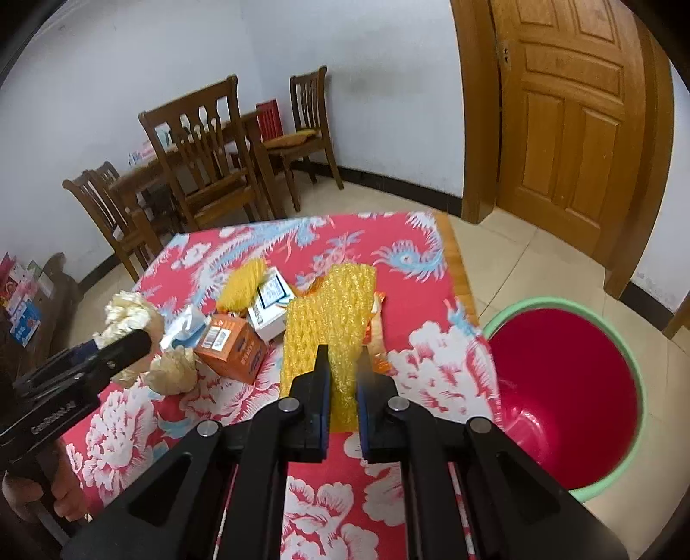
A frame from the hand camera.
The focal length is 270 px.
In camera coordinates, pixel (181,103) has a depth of 66.7 centimetres.
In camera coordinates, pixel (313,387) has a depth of 8.5 centimetres.
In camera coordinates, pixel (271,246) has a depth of 40.3 centimetres.
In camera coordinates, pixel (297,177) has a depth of 221.7 centimetres.
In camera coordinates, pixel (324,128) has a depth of 153.8 centimetres.
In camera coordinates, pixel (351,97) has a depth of 137.5 centimetres.
